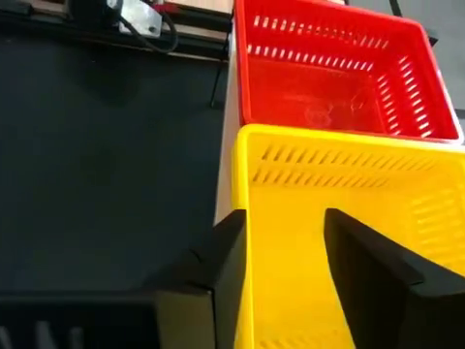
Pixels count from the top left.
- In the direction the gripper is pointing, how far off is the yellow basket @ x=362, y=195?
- roughly 11.5 cm
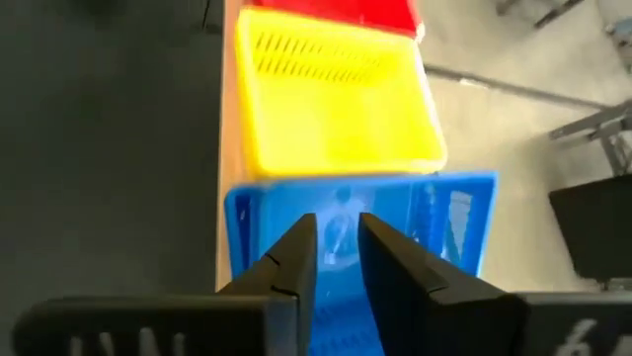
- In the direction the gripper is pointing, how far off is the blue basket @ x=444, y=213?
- roughly 11.5 cm
